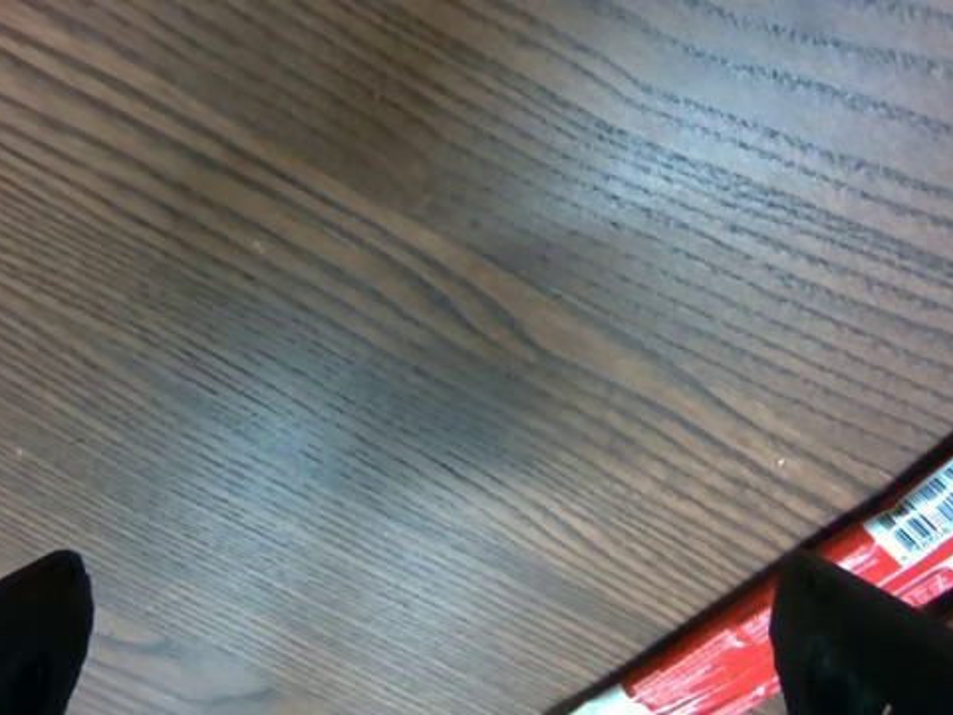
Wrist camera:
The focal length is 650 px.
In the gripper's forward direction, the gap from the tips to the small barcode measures 2.4 inches.
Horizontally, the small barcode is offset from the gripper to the right.
